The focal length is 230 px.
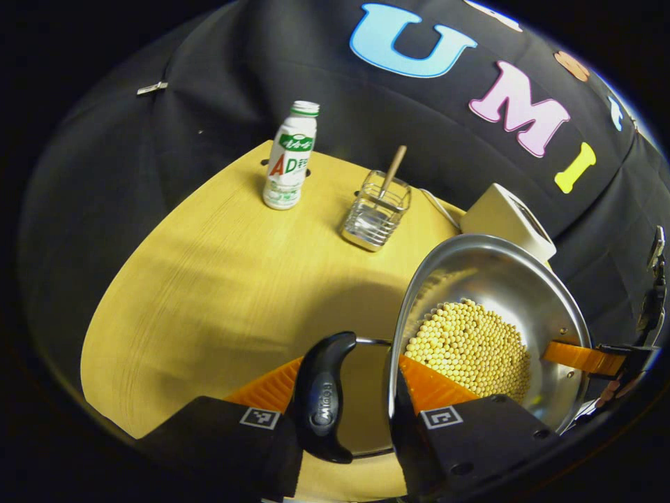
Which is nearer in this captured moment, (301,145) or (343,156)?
(301,145)

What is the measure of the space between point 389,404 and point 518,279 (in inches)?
8.90

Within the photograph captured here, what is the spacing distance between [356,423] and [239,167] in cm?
52.2

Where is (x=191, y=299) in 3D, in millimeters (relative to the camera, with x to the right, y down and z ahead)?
(-164, 60, 211)

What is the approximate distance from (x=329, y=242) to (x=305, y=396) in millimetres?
279

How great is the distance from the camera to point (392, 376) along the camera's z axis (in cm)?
8.9

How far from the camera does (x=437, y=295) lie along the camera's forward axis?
195 mm

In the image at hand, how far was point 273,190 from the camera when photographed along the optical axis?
13.00 inches

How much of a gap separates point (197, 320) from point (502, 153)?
89.2cm

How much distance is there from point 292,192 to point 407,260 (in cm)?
23.2

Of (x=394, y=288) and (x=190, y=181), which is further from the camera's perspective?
(x=190, y=181)

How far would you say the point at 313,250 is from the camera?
324 millimetres

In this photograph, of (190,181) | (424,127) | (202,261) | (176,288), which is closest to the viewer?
(176,288)

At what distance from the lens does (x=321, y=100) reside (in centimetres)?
48.2

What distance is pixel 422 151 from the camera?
58.8 centimetres

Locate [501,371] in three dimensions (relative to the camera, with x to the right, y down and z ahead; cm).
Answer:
(17.2, 14.3, 15.2)

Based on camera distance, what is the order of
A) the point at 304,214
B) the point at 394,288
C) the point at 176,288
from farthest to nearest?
the point at 304,214, the point at 394,288, the point at 176,288

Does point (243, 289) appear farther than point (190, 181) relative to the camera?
No

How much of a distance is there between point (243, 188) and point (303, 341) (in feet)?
1.017

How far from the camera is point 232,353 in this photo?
0.188 meters

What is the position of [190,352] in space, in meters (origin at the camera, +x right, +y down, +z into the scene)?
(-0.150, 0.114, 0.171)

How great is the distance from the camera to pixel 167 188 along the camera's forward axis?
0.558 metres

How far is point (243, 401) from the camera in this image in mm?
73
